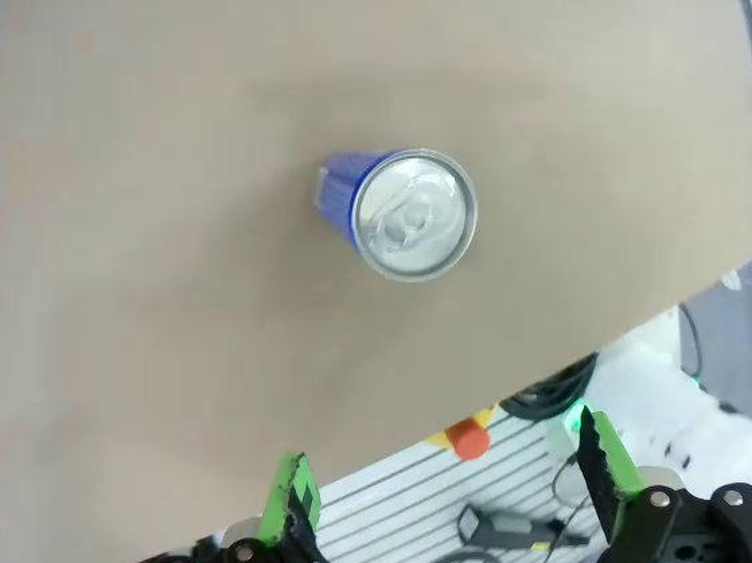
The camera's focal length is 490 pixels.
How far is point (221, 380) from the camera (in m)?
0.316
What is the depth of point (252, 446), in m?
0.339
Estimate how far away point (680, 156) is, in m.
0.381
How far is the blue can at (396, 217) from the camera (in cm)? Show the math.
Physical size ≈ 5.1 cm
Edge pixels: (396, 151), (396, 280)
Size in the image = 280 − 151 = 129 px
Depth = focal length × physical size ÷ size in the image = 490 × 5.1 ÷ 129 = 19.4 cm
